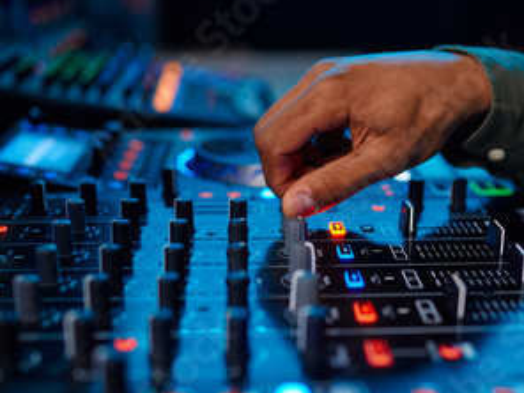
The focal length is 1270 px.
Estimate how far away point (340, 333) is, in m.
0.617
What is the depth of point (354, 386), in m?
0.574
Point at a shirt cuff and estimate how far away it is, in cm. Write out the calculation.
Pixel: (510, 119)
Edges: (505, 50), (514, 181)
Span in the image = √((514 − 505)² + (181 − 50)²) = 131 px
Actual span ≈ 9.0 cm
Distance = focal length × actual span ÷ span in the image = 1270 × 9.0 ÷ 131 = 87.3 cm
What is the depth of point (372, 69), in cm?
77.9
